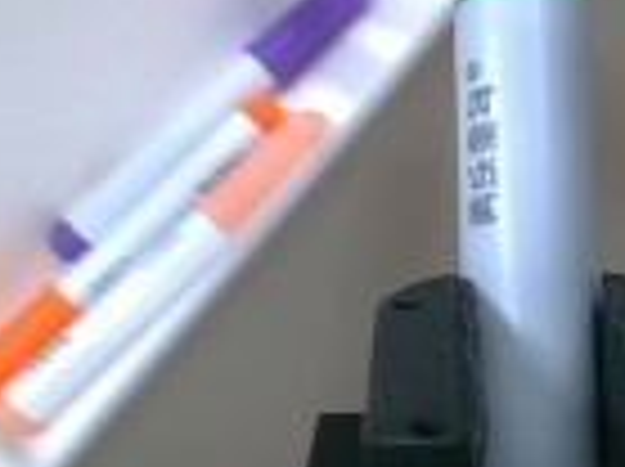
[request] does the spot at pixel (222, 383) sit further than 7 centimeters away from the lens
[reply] Yes
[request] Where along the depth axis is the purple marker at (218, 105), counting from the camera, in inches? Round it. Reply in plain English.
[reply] The purple marker at (218, 105) is at a depth of 13 inches.
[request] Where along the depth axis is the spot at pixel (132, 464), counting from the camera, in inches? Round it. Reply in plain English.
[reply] From the lens, the spot at pixel (132, 464) is about 5 inches away.
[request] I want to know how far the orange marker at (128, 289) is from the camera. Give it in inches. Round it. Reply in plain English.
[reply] The orange marker at (128, 289) is at a depth of 12 inches.
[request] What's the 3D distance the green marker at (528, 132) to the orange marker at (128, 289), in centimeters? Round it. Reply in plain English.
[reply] The distance of the green marker at (528, 132) from the orange marker at (128, 289) is about 23 centimeters.
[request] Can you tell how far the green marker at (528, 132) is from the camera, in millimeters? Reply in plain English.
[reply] The distance from the camera to the green marker at (528, 132) is 93 millimeters.
